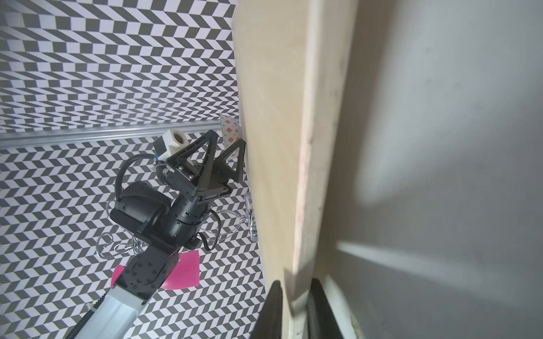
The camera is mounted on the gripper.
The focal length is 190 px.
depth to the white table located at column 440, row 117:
1.5 inches
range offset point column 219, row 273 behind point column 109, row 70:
10.7 inches
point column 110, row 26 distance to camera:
13.3 inches
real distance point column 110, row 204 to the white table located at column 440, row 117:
33.6 inches
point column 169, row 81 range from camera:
20.1 inches
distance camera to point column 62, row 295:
23.5 inches
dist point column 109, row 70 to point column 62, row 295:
26.2 inches
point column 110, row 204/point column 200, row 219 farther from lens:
point column 110, row 204
